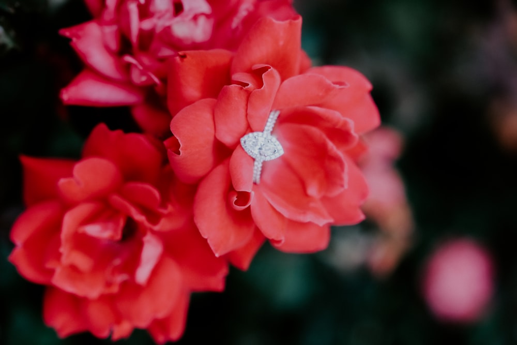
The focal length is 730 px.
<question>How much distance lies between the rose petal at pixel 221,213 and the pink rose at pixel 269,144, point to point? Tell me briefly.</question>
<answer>0.022 m</answer>
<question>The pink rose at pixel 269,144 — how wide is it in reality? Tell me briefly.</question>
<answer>Approximately 0.059 m.</answer>
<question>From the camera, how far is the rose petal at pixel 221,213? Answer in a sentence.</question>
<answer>It's roughly 0.187 m from the lens.</answer>
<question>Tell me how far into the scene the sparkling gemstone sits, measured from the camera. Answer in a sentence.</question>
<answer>The sparkling gemstone sits about 0.189 m away.</answer>
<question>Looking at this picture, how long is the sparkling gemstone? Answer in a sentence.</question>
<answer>I'd say 0.012 m.</answer>
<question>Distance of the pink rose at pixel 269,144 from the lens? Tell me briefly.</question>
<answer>Somewhere near 0.189 m.</answer>
